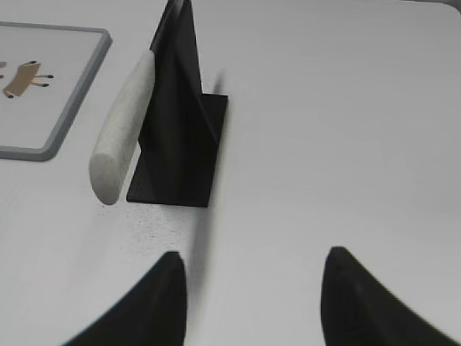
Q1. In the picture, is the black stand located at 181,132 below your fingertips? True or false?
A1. False

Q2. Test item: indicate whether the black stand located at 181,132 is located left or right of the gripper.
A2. Left

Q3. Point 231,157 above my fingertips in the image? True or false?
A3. True

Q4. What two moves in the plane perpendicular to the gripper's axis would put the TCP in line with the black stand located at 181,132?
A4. Left 0.064 metres, down 0.042 metres

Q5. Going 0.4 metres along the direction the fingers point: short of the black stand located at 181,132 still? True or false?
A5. False

